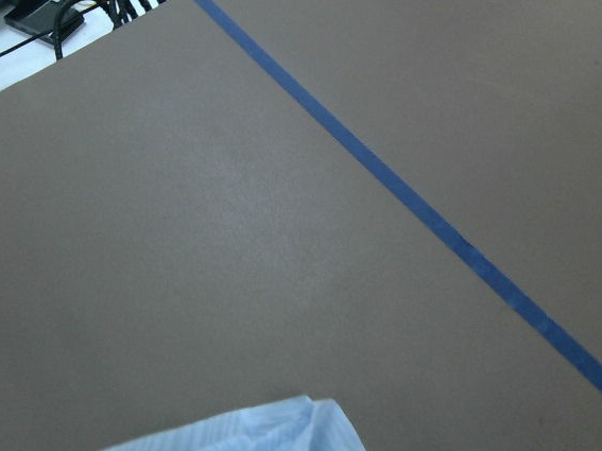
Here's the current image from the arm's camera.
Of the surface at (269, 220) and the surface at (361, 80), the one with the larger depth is the surface at (361, 80).
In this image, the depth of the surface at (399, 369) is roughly 22.5 centimeters.
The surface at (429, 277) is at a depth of 24.6 centimeters.
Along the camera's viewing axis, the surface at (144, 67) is 33.0 centimeters out.
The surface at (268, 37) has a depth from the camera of 33.5 centimeters.
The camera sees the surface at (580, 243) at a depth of 24.8 centimeters.
